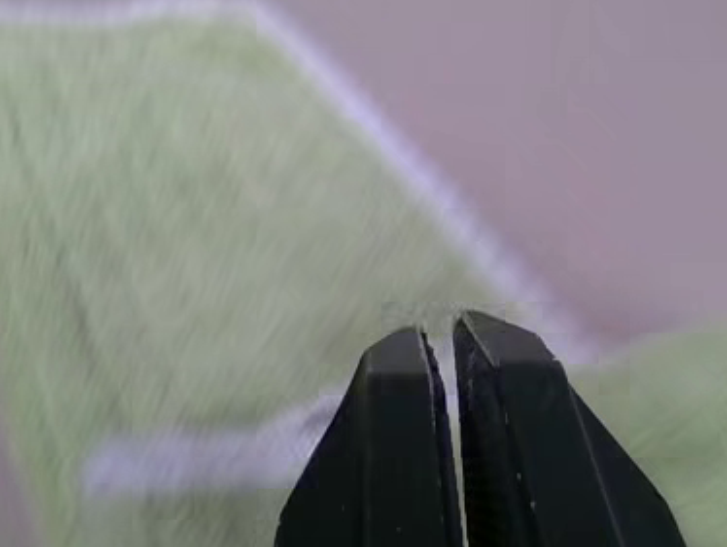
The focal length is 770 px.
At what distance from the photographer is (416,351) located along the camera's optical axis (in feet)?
0.274

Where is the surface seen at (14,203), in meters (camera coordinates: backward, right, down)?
(-0.214, -0.097, -0.019)

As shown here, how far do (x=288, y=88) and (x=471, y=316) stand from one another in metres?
0.185

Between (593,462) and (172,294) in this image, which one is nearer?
(593,462)

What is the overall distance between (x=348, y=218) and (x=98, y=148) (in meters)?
0.079

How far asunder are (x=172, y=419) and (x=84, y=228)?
7.0 cm

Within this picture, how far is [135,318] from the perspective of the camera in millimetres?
182

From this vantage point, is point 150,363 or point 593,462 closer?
point 593,462

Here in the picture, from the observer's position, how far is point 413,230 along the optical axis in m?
0.214

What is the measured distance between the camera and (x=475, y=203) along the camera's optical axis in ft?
0.739

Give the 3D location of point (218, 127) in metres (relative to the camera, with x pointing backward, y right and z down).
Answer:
(-0.243, -0.045, -0.046)

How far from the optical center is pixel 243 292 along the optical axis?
0.617 ft

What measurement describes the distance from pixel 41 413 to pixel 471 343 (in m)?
0.117

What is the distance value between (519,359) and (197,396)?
0.103 m

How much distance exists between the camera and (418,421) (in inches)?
2.83

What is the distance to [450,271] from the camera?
0.663 ft

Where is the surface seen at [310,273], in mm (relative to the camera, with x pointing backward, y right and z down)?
(-196, -14, 0)

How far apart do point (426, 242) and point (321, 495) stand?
0.147 meters

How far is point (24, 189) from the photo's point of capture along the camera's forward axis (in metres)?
0.218

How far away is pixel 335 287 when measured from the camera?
7.58 inches
